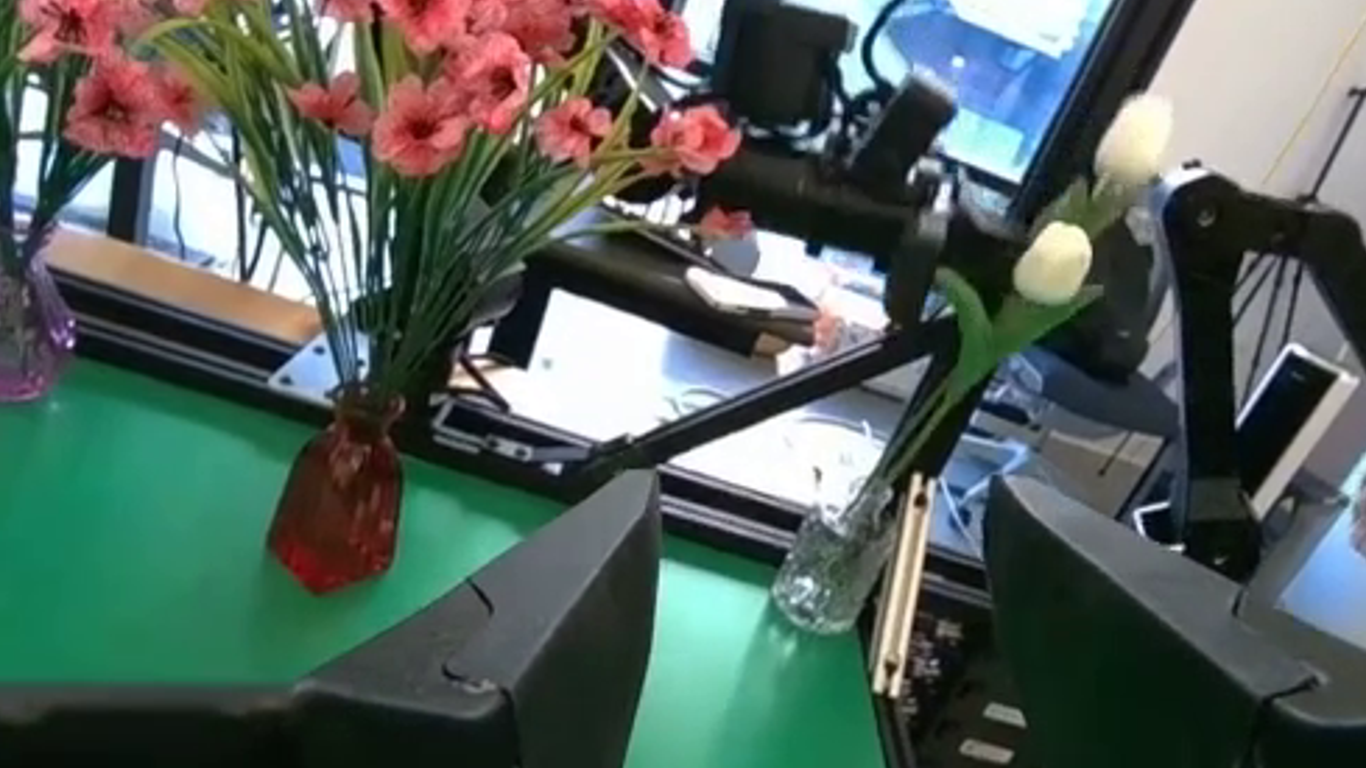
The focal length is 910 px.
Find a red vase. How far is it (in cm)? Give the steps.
Location: (339, 506)
Opposite edges: (287, 484), (397, 506)
Apparent size = √((397 - 287)² + (506 - 484)²) = 112 px
Real size ≈ 5.8 cm
Depth = focal length · real size / apparent size = 910 · 5.8 / 112 = 47.1 cm
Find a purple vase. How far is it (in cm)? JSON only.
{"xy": [9, 325], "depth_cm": 51.8}
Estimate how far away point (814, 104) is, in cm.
49.7
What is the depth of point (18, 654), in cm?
40.0
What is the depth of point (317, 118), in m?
0.347
